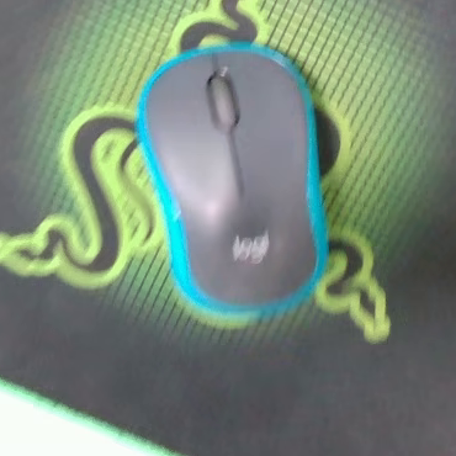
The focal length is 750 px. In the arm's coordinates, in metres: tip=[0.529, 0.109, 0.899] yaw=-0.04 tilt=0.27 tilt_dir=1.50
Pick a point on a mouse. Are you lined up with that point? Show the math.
Mouse: at (237, 181)
Spot straight below the gripper: (162, 229)
Gap right in the picture ≈ 0.023 m
Gap up in the picture ≈ 0.017 m
Picture right, in the arm's axes = (cos(yaw), sin(yaw)) = (cos(-0.04), sin(-0.04)) = (0.999, -0.040)
Picture up, in the arm's axes = (-sin(yaw), cos(yaw)) = (0.040, 0.999)
Move = gap right × picture right + gap up × picture up = 0.023 × (0.999, -0.040) + 0.017 × (0.040, 0.999) = (0.024, 0.016) m
Target = tip + move = (0.529, 0.109) + (0.024, 0.016) = (0.553, 0.125) m
Distance to move = √(0.024² + 0.016²) = 0.029 m
Lined up (within 0.02 m)? 0.029 ≥ 0.02, so no
